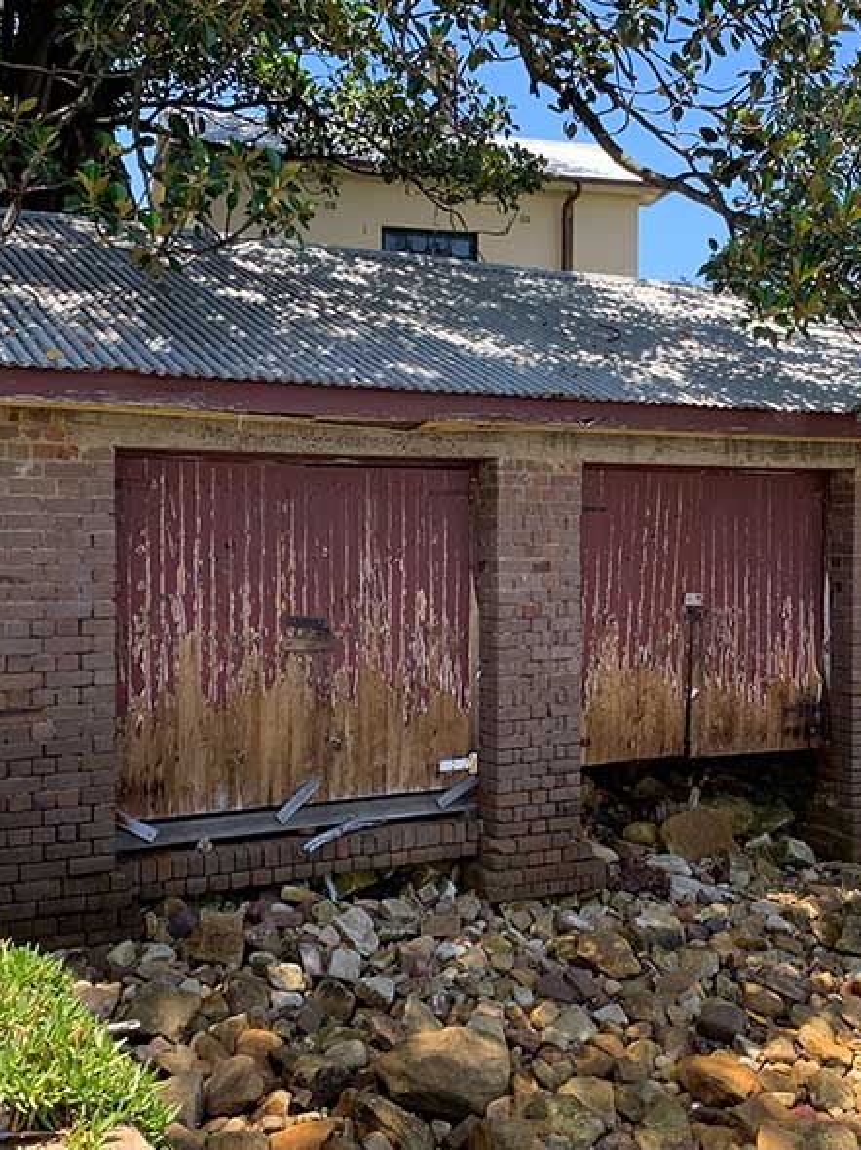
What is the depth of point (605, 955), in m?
6.820
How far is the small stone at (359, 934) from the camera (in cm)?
689.5
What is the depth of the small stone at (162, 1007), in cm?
570.7
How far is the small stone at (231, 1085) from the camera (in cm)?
514.1
